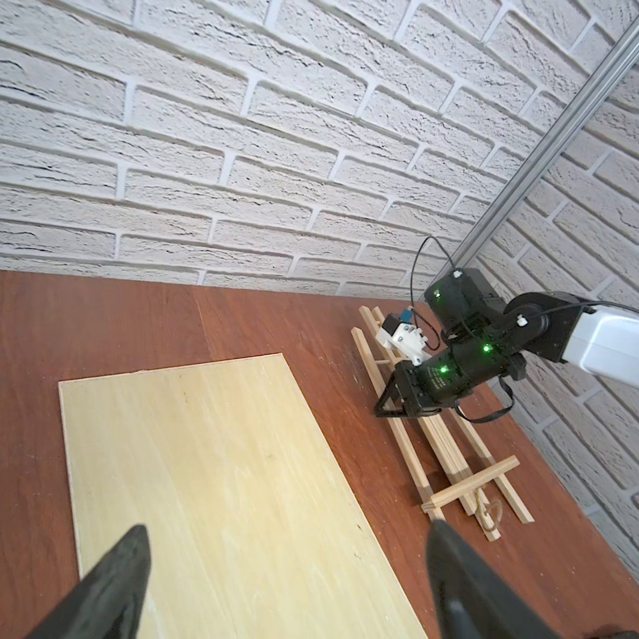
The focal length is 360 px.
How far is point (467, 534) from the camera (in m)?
0.488
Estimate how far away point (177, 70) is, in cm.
40.6
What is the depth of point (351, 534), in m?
0.421
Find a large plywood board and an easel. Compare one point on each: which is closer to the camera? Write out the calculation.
Large plywood board: pixel (198, 453), depth ≈ 41.4 cm
Easel: pixel (468, 482), depth ≈ 50.5 cm
Compare the depths: 41.4 < 50.5
Closer: large plywood board
